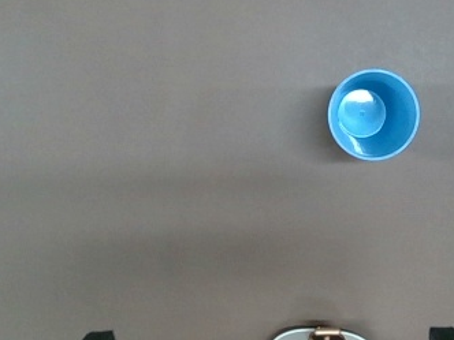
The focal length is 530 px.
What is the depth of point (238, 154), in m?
0.587
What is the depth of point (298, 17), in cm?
57.4
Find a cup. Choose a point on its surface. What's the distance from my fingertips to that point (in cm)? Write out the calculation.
Where the fingertips would meet: at (273, 337), depth: about 16.4 cm
Cup: at (374, 115), depth: about 57.1 cm
Forward = object depth - fingertip depth = 57.1 - 16.4 = 40.7 cm
Right of the fingertips: about 8.1 cm
Down from the fingertips: about -9.2 cm
Total distance = sqrt(forward^2 + right^2 + down^2) = sqrt(40.7^2 + 8.1^2 + (-9.2)^2) = 42.5 cm
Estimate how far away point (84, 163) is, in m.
0.589
